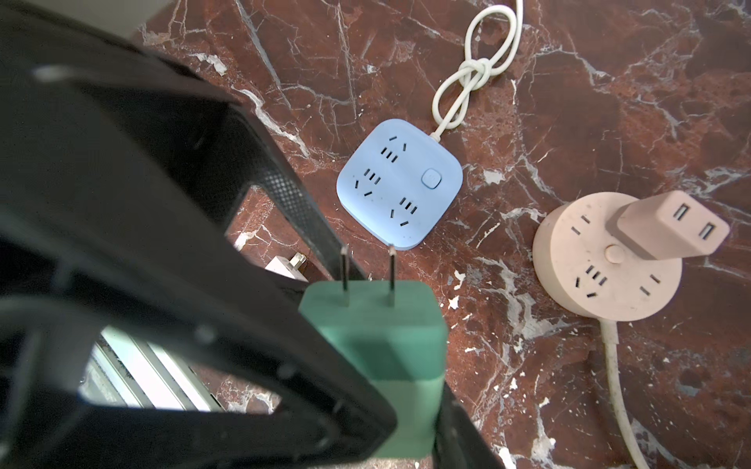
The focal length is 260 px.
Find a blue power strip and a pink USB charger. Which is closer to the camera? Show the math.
Blue power strip: at (400, 188), depth ≈ 24.0 cm
Pink USB charger: at (670, 227), depth ≈ 17.6 cm
Compare the depths: 17.6 < 24.0
Closer: pink USB charger
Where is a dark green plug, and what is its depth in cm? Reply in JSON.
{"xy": [374, 337], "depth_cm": 6.5}
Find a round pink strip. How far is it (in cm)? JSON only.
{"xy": [605, 264], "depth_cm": 21.8}
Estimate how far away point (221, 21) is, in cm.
32.3
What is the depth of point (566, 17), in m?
0.284
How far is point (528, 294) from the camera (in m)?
0.247
